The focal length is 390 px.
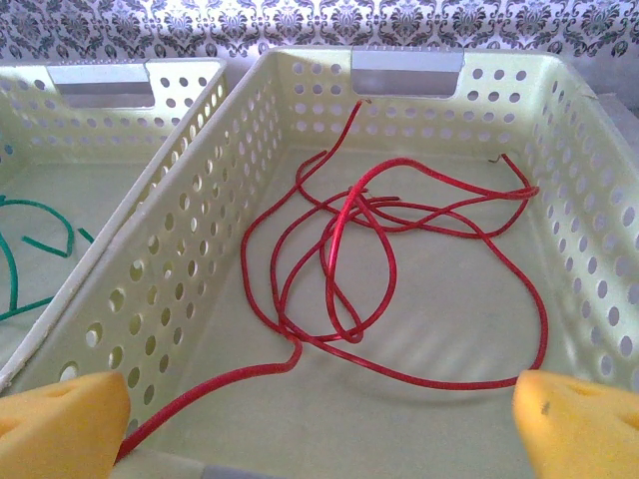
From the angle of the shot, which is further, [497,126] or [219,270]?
[497,126]

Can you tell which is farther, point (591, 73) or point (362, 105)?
point (591, 73)

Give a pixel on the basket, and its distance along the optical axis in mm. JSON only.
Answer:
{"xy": [190, 259], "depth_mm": 189}

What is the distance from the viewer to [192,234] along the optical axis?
19.0cm

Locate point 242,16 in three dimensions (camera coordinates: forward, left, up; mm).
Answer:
(403, 80, 235)

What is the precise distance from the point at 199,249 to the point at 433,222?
15.3 centimetres

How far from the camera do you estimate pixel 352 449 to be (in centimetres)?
16.6

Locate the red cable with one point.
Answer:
[334,246]

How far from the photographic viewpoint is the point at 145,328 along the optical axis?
155mm

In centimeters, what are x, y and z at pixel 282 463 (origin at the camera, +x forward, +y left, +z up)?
(16.3, 1.6, -9.2)

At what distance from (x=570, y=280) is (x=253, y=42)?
0.38 m

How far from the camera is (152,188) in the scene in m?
0.18

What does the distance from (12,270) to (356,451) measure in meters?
0.23

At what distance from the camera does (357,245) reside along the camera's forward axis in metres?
0.25

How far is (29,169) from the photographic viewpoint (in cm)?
33.7

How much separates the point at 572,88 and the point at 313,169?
18.0cm

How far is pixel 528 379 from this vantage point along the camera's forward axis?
3.51 inches

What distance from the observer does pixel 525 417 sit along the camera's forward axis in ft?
0.30

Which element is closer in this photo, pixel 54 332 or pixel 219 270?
pixel 54 332
